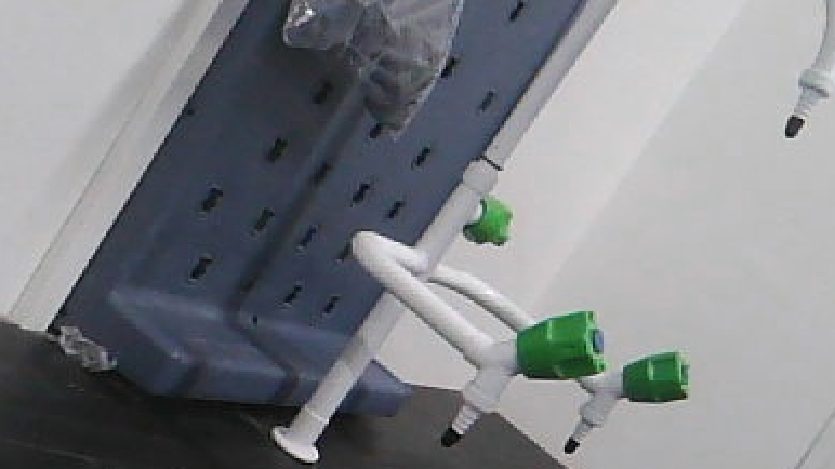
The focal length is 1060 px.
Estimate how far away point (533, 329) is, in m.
0.691
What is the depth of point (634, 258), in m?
1.451
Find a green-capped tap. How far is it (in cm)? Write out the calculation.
Location: (559, 349)
Edges: (519, 350), (603, 342)
Span in the image = √((603 - 519)² + (350 - 342)²) = 84 px
Physical span ≈ 5.4 cm
Depth = focal length · physical span / span in the image = 1060 · 5.4 / 84 = 68.1 cm
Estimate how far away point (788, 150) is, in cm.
138.5
